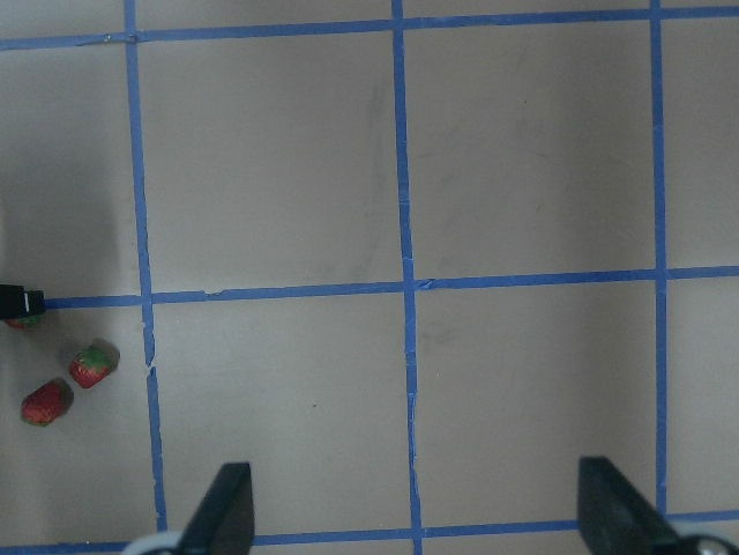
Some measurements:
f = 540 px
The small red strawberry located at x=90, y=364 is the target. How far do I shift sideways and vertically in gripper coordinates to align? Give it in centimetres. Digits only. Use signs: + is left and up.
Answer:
(26.3, -5.0)
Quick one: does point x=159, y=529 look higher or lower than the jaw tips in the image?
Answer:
lower
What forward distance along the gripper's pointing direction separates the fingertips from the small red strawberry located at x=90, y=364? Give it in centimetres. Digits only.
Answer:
30.7
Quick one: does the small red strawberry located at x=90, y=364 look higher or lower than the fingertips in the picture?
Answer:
higher
